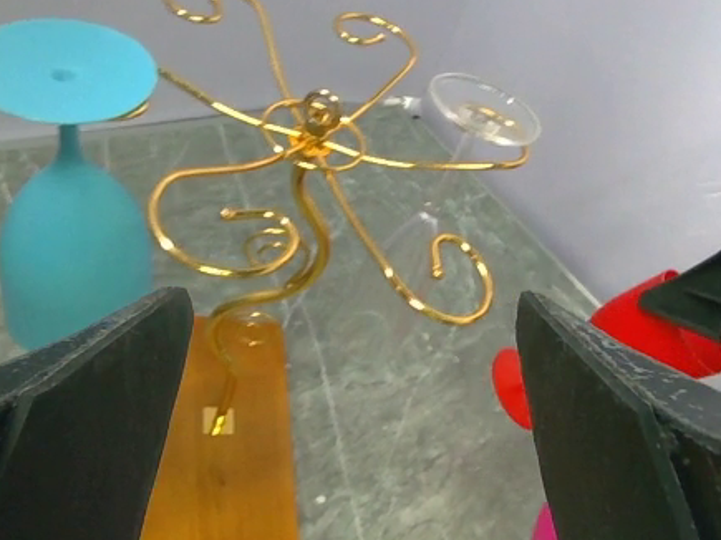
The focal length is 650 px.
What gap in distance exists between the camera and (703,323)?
42.2cm

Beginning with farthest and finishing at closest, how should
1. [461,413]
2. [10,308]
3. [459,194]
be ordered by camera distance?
[459,194]
[461,413]
[10,308]

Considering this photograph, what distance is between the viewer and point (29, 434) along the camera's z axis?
0.279ft

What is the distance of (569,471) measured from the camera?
0.368ft

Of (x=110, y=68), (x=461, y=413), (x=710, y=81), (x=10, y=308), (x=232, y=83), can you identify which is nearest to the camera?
(x=110, y=68)

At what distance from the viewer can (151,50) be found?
2.383ft

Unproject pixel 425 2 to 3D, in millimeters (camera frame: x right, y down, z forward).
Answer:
(93, -386, 909)

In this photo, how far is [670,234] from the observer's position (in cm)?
80.8

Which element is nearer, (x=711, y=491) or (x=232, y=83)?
(x=711, y=491)

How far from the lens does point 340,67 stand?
92.2cm

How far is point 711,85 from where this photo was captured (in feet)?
2.373

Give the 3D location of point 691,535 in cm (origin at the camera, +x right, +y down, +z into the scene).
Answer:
(3.7, 3.0, 7.3)

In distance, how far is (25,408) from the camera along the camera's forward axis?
0.085 metres

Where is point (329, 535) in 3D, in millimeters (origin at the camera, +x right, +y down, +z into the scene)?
(-25, 212, 531)

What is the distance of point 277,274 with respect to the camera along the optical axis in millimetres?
700

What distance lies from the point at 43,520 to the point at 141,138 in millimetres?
741

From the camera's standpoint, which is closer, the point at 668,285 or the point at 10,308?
the point at 10,308

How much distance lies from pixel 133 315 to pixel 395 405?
53.3cm

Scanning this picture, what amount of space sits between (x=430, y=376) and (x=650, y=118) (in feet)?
1.420

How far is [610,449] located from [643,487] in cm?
1.0

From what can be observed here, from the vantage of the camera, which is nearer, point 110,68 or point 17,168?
point 110,68

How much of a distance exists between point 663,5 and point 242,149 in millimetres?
542

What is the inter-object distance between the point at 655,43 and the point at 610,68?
0.214ft
